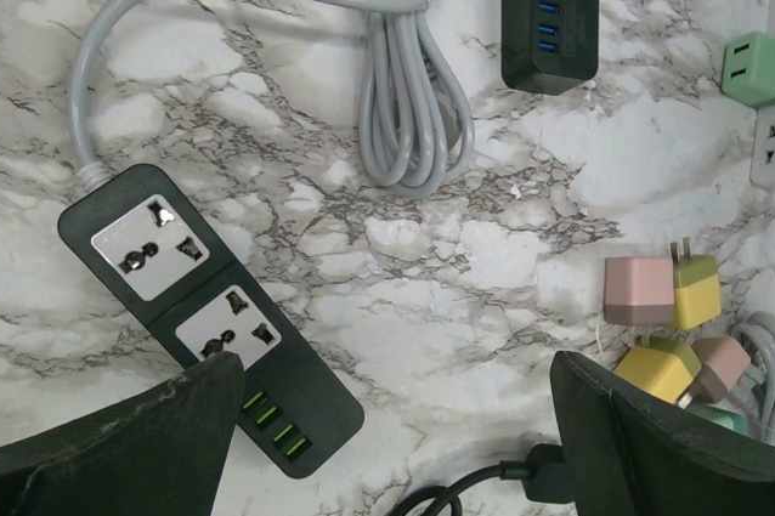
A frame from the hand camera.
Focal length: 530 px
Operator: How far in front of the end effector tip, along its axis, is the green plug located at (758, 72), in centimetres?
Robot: roughly 28.5 centimetres
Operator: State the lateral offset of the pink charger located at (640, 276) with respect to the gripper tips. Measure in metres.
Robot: right 0.149 metres
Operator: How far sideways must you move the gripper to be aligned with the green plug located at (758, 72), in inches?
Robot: right 9.9 inches
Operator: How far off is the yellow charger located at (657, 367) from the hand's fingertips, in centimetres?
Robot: roughly 25.2 centimetres
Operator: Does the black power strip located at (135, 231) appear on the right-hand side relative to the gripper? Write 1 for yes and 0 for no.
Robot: 0
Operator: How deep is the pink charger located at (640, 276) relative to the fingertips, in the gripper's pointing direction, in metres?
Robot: roughly 0.148 metres
